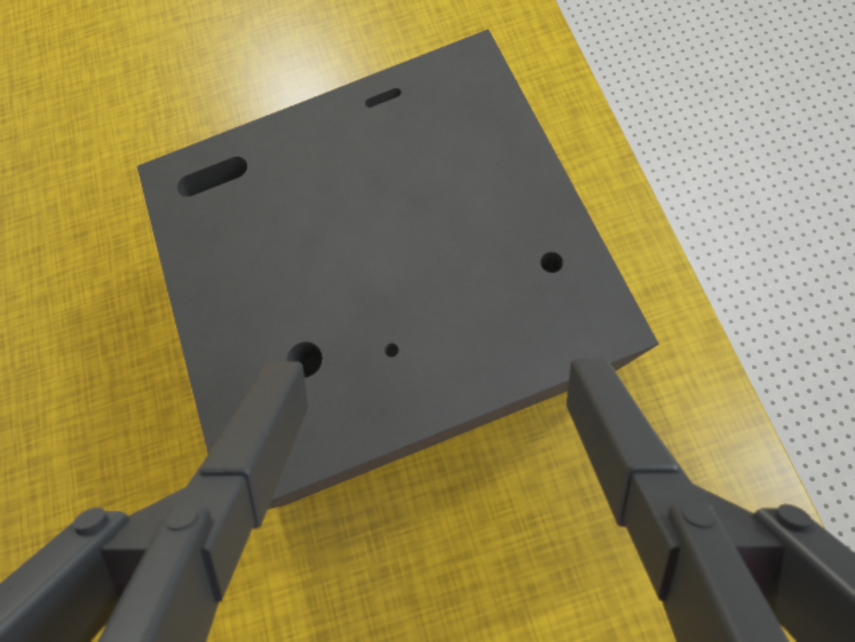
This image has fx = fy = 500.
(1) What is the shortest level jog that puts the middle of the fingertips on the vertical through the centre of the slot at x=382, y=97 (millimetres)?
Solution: 179
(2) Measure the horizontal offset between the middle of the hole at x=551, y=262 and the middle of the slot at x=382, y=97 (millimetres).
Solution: 133
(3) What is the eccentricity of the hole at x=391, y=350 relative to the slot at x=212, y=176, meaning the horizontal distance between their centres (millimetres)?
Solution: 142
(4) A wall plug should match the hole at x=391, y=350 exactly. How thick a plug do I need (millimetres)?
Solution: 7
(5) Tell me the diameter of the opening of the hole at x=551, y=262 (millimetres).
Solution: 11
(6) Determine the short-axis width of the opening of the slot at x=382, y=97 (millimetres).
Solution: 6
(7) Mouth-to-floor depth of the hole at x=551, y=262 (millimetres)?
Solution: 17
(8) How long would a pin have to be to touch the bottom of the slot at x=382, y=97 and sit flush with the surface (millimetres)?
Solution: 6
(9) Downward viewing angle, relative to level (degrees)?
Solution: 74
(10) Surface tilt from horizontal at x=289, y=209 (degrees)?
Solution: 0
